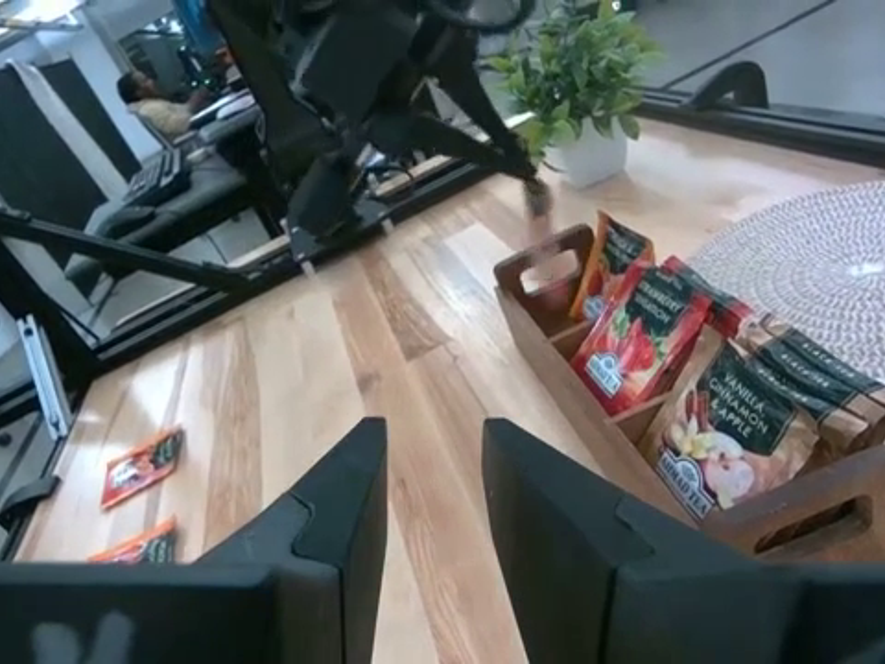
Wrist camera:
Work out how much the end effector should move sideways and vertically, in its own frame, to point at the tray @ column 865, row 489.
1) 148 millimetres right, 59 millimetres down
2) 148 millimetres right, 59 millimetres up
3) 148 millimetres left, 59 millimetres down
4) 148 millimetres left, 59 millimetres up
1
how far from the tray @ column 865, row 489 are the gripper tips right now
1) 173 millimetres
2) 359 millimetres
1
